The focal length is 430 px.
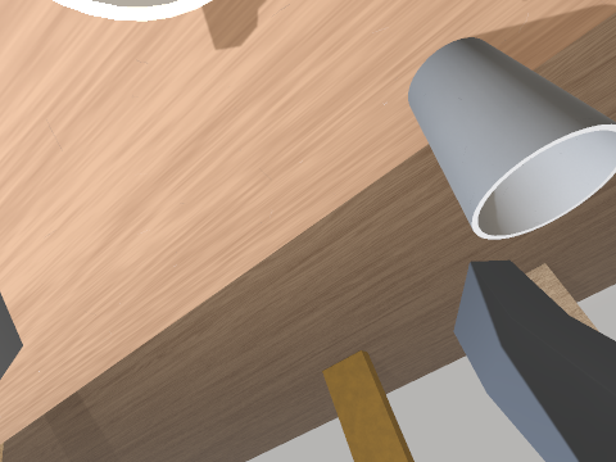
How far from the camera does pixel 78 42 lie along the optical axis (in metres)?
0.17

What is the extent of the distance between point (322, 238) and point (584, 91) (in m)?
1.11

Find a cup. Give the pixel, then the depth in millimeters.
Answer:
[506,128], 195 millimeters

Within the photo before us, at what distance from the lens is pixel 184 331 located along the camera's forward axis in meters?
2.15

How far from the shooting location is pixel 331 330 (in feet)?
8.99

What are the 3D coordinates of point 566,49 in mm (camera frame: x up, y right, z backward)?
(587, 831, -1475)

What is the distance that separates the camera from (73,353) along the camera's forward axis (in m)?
0.37

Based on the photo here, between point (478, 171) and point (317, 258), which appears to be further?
point (317, 258)

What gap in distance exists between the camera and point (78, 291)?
302mm

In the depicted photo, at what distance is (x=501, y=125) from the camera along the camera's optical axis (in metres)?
0.20

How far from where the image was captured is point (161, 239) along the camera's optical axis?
287 millimetres

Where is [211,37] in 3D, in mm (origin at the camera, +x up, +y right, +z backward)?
(87, -44, -192)

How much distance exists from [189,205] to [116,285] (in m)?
0.10

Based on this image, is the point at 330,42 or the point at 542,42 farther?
the point at 542,42

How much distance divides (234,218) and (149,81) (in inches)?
4.62

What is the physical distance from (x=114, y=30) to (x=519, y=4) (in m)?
0.20

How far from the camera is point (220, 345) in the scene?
241.2cm
